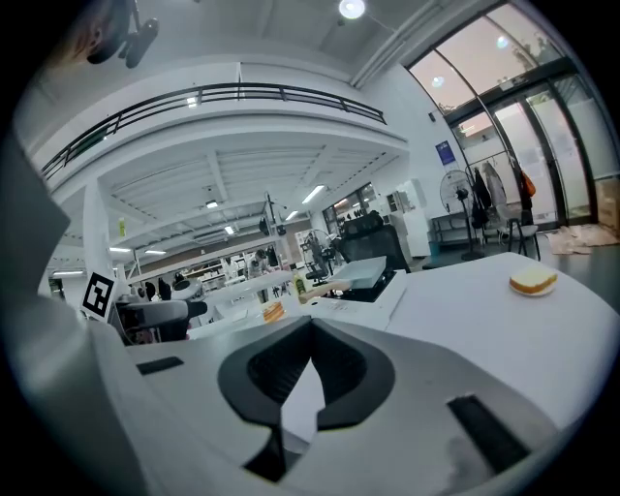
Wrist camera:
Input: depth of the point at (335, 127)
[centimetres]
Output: 186.4 cm
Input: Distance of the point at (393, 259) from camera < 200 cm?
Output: yes
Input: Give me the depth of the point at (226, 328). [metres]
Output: 1.306 m
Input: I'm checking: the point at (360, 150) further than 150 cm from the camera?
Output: yes
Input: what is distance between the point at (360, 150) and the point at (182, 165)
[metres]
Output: 3.496 m
